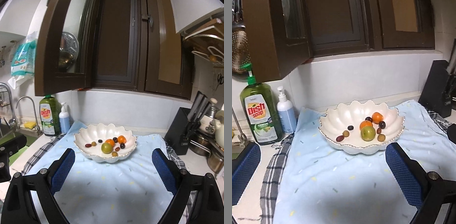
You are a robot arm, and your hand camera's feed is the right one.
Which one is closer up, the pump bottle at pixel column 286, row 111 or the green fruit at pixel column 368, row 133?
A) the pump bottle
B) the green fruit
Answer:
B) the green fruit
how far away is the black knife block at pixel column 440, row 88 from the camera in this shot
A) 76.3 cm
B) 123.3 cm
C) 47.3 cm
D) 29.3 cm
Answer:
C) 47.3 cm
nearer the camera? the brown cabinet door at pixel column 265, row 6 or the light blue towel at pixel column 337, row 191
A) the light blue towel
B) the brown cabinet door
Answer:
B) the brown cabinet door
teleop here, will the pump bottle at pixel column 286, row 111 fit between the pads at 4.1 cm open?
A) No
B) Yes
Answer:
A) No
